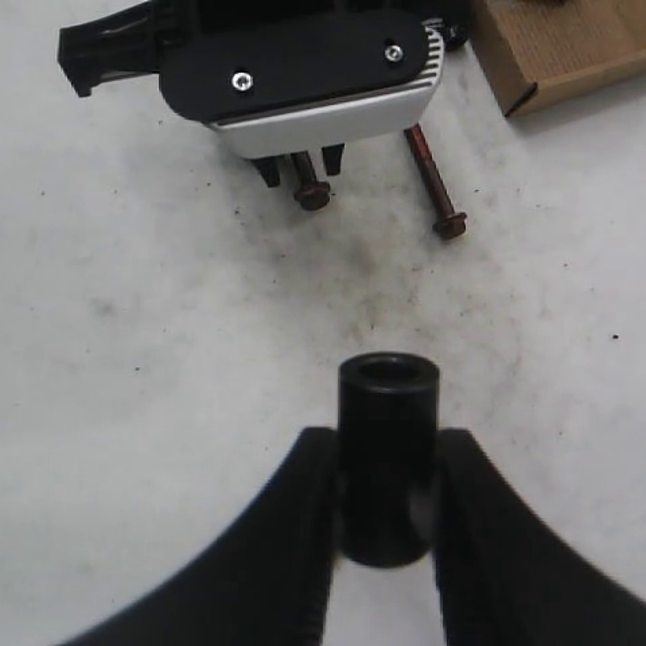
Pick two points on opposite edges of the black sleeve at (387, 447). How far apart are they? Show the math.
True size ≈ 3.6 cm
Opposite edges: (387, 351), (387, 568)
Apparent size = 568 - 351 = 217 px
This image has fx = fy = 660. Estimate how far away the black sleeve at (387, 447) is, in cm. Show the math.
Depth = focal length * true size / apparent size = 660 * 3.6 / 217 = 10.9 cm
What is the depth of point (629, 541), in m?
0.362
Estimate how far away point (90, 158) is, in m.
0.342
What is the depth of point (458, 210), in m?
0.382
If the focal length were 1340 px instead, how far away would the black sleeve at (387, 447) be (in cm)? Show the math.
Depth = focal length * true size / apparent size = 1340 * 3.6 / 217 = 22.2 cm
